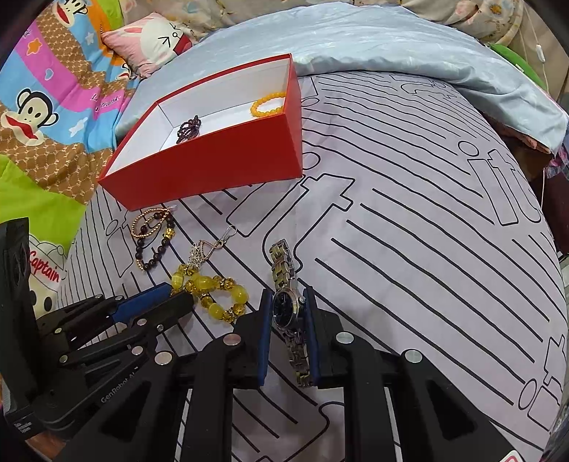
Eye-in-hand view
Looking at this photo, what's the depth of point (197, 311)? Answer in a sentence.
The depth is 159 mm.
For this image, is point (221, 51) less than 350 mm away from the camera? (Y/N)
N
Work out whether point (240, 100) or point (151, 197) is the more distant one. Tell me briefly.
Point (240, 100), I'd say.
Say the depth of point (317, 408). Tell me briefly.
Looks like 107 mm.
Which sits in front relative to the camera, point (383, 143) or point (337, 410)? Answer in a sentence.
I'd say point (337, 410).
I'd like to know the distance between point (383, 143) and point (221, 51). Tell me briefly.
Looks like 558 mm.
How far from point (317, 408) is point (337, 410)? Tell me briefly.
Somewhere around 13 mm.
